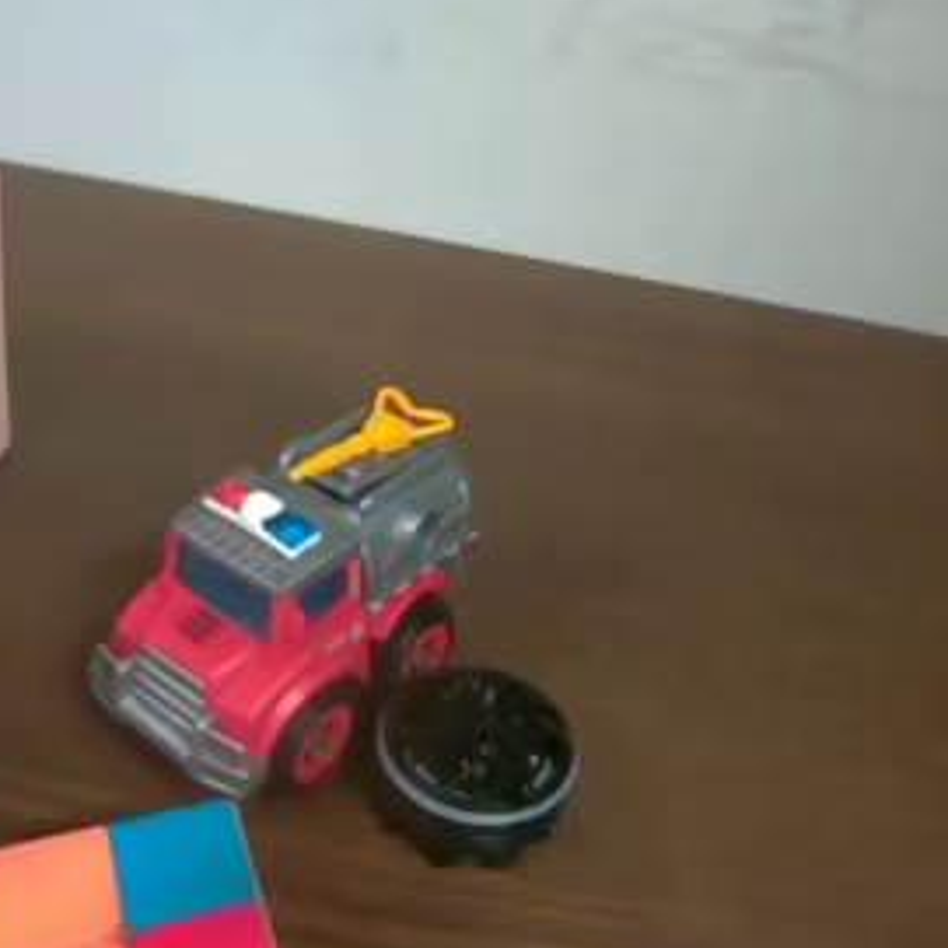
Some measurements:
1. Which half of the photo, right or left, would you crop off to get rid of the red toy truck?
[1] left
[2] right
[1] left
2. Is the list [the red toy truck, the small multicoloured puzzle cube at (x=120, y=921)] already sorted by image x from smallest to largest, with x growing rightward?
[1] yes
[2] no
[2] no
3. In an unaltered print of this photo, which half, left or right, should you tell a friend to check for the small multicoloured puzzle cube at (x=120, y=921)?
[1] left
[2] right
[1] left
